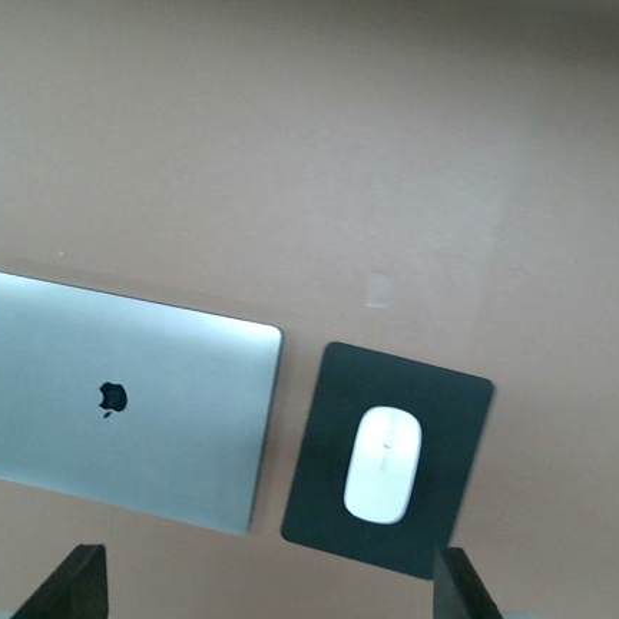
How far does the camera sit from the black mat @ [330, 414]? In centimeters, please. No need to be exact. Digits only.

54

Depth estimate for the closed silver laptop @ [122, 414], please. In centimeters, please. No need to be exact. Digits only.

55

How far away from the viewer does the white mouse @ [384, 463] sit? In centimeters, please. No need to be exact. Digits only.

53

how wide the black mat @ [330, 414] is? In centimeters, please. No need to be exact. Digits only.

16

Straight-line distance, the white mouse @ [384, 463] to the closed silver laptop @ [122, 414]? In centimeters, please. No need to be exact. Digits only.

26

